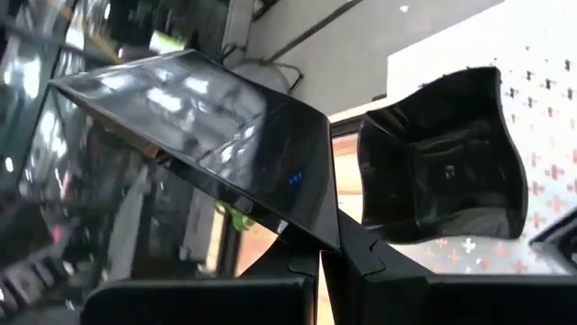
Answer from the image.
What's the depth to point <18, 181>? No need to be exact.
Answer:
Point <18, 181> sits about 270 centimetres away.
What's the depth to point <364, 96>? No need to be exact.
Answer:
Point <364, 96> sits about 163 centimetres away.
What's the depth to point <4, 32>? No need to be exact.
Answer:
Point <4, 32> sits about 269 centimetres away.
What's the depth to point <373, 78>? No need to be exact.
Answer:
Point <373, 78> sits about 160 centimetres away.
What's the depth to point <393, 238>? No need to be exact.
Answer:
Point <393, 238> sits about 17 centimetres away.
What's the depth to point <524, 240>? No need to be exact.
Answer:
Point <524, 240> sits about 15 centimetres away.
